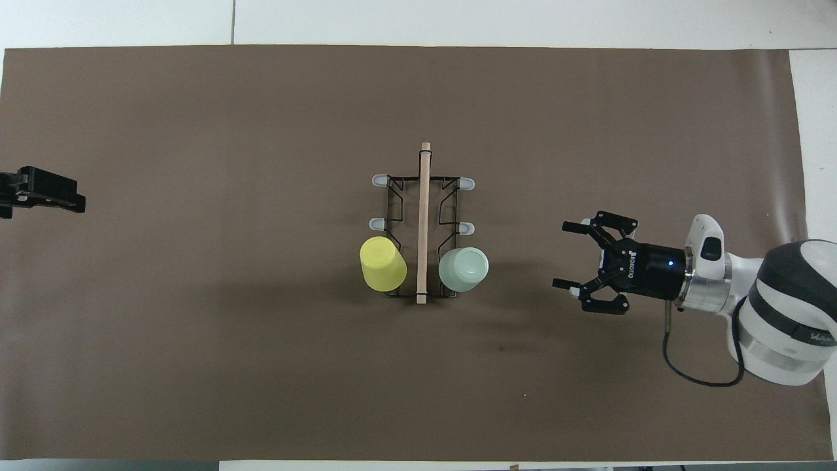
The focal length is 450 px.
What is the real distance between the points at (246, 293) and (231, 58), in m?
0.467
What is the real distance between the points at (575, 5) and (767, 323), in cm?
70.3
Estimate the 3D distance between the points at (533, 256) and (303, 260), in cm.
43.8
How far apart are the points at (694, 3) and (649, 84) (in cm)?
20.8
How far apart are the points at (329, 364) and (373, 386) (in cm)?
9.3
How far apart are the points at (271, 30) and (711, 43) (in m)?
0.890
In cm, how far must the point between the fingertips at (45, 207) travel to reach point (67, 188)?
8.8
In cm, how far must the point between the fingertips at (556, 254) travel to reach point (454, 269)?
15.6
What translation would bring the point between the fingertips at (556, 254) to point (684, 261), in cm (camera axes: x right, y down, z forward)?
15.1, 0.8, -6.9
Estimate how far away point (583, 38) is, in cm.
90.9
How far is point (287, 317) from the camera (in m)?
0.842
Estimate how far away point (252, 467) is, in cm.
81.1
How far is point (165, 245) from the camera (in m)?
0.853
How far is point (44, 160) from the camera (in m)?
0.880
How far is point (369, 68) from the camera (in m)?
0.896
